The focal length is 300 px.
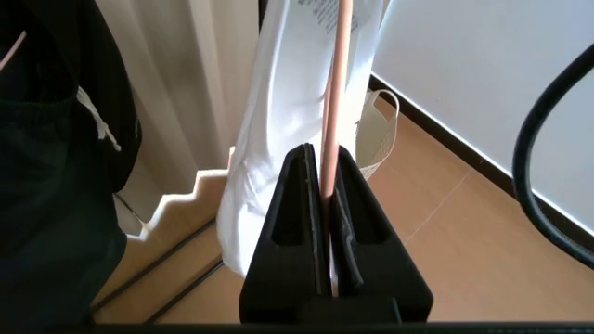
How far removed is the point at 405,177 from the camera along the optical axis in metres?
1.48

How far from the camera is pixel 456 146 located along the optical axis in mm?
1565

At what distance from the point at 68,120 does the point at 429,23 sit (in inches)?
56.67

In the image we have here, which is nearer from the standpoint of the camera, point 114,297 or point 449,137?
point 114,297

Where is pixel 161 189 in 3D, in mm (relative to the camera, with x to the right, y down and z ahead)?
(-557, 96, 1271)

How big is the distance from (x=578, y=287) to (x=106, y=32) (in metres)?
1.81

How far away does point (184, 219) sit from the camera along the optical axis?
4.238 ft

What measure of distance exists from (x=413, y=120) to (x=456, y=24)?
0.54 metres

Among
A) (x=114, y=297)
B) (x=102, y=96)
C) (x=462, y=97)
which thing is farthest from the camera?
(x=462, y=97)

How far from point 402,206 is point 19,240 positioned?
4.340 ft

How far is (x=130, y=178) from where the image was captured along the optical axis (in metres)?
1.03

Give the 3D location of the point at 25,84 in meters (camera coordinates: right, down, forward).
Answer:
(-0.337, -0.103, 0.379)

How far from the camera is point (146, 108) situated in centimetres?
88.0

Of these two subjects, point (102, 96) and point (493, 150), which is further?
point (493, 150)

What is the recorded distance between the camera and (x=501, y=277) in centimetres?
123.6

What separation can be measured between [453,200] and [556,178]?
0.41m

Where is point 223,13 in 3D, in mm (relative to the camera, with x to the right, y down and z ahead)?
(-207, -449, 887)

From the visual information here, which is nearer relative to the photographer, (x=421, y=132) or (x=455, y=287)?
(x=455, y=287)

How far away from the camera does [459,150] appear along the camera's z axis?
156.0cm

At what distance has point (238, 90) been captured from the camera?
116.5 cm

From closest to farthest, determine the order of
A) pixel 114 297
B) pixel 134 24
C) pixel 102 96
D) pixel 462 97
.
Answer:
1. pixel 102 96
2. pixel 134 24
3. pixel 114 297
4. pixel 462 97

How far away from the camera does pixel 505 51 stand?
1.18 metres

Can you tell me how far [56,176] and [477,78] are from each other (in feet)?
4.91
